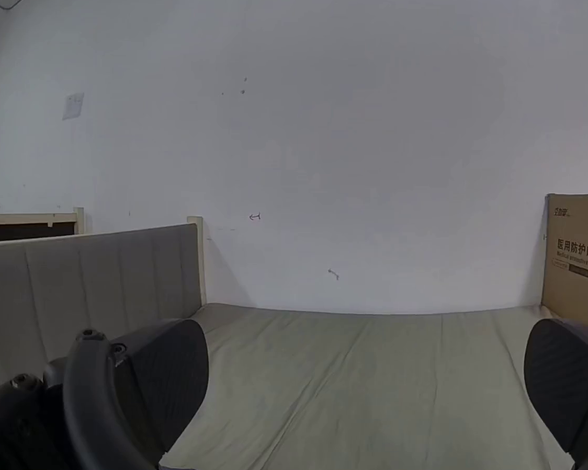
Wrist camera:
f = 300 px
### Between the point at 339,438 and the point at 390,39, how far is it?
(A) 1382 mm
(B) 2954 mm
A

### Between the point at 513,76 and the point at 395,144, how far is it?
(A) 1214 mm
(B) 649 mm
B

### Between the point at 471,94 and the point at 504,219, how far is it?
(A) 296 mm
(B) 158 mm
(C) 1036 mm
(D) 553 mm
D

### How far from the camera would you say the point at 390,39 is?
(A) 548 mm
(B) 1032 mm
B

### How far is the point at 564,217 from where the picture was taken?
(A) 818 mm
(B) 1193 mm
A

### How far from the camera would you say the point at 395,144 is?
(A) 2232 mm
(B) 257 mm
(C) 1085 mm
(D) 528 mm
C

